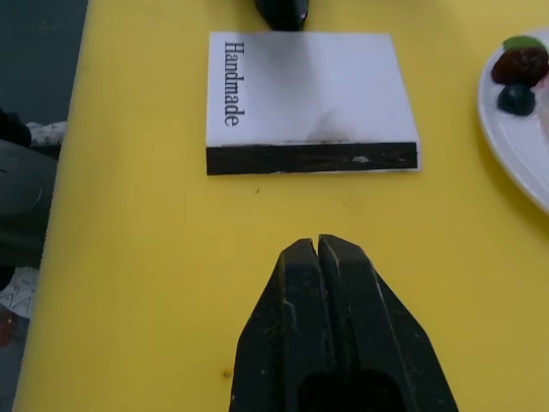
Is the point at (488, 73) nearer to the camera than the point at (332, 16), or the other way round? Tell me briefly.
The point at (488, 73), it seems.
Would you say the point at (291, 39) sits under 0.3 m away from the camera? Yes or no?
Yes.
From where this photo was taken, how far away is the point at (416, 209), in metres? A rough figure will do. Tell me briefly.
About 0.15 m from the camera.
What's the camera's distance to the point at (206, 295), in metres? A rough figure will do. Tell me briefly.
Estimated at 0.13 m.
